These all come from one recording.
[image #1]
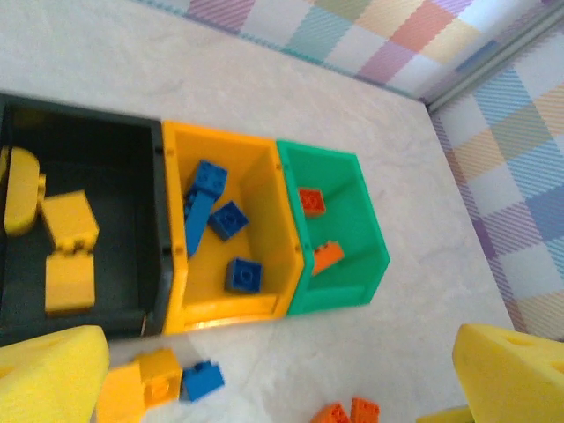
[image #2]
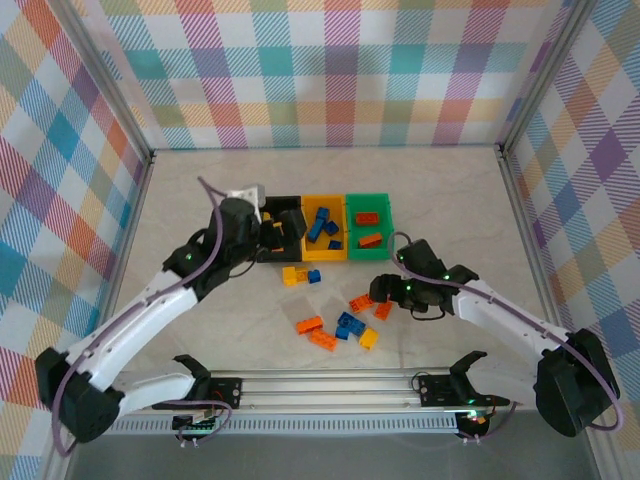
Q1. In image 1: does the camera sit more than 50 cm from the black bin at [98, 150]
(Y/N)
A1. N

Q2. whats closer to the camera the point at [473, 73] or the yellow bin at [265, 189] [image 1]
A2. yellow bin at [265, 189]

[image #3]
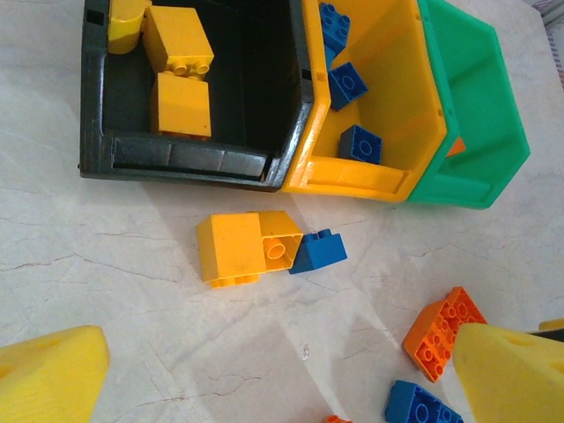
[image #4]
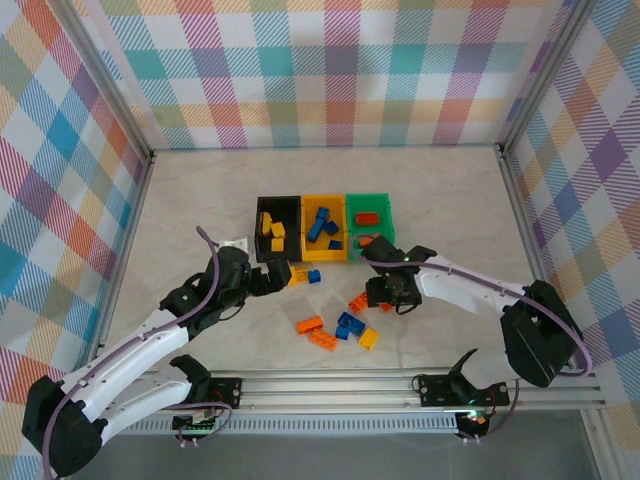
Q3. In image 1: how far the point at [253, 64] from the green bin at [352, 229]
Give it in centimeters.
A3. 29.9

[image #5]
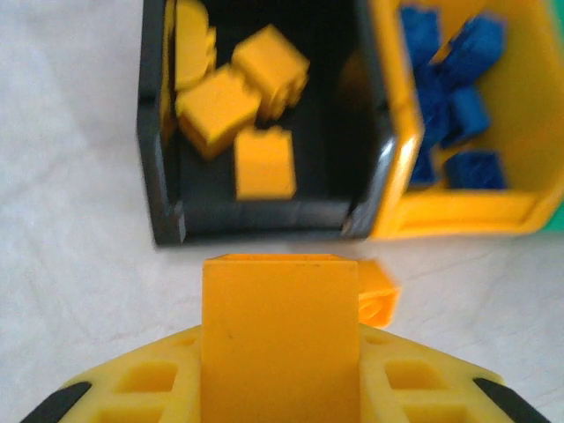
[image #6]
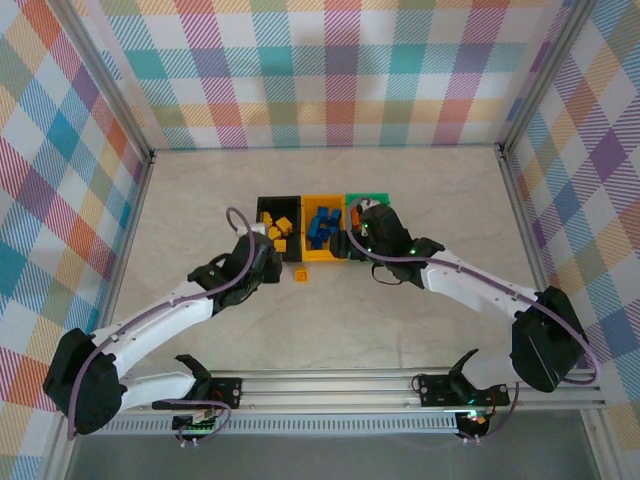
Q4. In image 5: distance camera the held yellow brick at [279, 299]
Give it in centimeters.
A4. 6.9

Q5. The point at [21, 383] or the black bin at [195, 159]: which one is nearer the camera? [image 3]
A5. point at [21, 383]

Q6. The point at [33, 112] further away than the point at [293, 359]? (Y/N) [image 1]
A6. N

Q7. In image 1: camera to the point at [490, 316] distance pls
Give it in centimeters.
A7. 58.5

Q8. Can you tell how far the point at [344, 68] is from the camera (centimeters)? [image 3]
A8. 30.6

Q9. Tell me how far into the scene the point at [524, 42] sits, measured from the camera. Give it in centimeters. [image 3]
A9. 58.4

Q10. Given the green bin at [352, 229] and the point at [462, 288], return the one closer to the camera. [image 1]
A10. green bin at [352, 229]

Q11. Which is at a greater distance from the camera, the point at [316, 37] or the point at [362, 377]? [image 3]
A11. point at [362, 377]

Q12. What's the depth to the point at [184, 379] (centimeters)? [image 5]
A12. 6.3

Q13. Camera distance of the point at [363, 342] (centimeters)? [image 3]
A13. 27.2

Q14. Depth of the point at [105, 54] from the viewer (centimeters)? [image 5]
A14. 23.8

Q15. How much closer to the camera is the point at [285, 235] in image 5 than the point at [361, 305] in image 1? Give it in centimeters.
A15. 21.6

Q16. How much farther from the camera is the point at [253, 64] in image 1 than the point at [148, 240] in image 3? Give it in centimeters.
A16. 31.5

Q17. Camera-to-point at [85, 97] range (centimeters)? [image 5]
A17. 22.7

